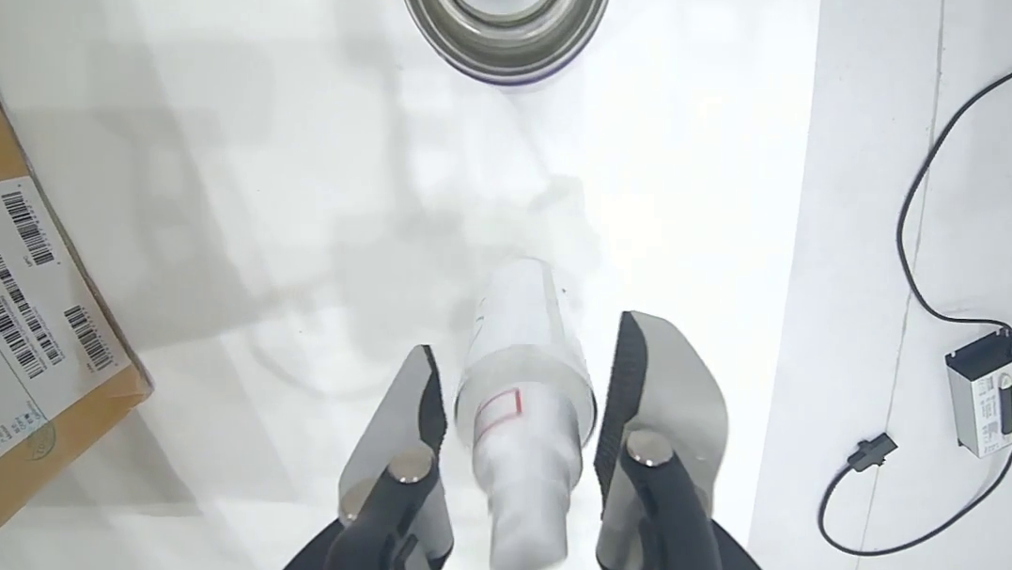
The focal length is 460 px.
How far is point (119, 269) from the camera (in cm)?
21.2
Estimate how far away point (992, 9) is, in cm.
61.6
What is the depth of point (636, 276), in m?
0.221
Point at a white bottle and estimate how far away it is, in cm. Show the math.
Pixel: (524, 400)
Endpoints: (458, 433), (593, 399)
Apparent size = √((593 − 458)² + (433 − 399)²) = 139 px
Physical size ≈ 3.4 cm
Depth = focal length × physical size ÷ apparent size = 460 × 3.4 ÷ 139 = 11.3 cm
